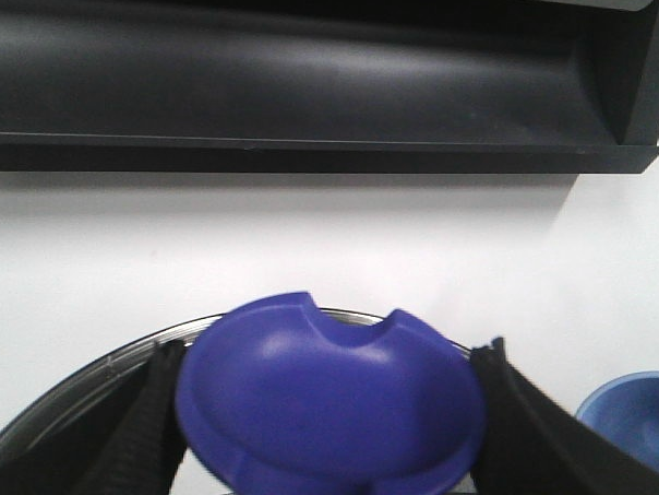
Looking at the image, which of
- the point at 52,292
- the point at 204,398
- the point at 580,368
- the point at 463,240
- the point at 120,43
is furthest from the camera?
the point at 580,368

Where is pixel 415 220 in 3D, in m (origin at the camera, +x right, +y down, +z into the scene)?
(0.073, -0.023, 0.455)

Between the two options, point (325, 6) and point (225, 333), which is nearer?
point (225, 333)

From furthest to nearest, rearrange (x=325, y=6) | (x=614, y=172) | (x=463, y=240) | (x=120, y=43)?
(x=463, y=240)
(x=614, y=172)
(x=325, y=6)
(x=120, y=43)

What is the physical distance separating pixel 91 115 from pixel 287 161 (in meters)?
0.117

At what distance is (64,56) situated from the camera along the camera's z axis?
0.314 meters

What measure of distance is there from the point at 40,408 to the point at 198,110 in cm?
22.0

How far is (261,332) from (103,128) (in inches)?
9.68

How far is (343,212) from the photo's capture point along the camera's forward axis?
434mm

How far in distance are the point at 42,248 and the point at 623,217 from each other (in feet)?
1.642

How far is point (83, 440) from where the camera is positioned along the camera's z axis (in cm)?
7.5

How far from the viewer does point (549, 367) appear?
548mm

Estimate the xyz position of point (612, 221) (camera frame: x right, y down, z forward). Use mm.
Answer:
(270, -25, 515)

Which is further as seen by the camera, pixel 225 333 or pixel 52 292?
pixel 52 292

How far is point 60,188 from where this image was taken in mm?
367

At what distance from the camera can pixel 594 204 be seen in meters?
0.503

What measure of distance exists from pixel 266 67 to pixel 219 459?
0.301m

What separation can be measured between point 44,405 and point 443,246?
0.368 meters

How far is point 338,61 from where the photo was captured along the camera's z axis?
1.189ft

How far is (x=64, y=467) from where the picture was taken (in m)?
0.066

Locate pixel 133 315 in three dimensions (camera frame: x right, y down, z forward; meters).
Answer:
(-0.147, 0.050, 0.408)

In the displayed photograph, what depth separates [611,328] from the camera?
55.6 cm

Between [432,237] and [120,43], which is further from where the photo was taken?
[432,237]
